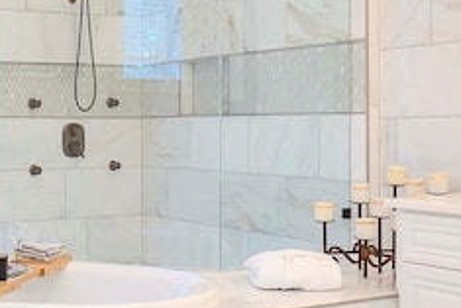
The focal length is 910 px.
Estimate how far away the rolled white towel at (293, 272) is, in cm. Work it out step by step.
Edge pixels: (245, 270), (341, 270)
True span ≈ 34.7 cm
Span in the image = 341 − 245 = 96 px
Distance = focal length × true span / span in the image = 910 × 34.7 / 96 = 328.9 cm
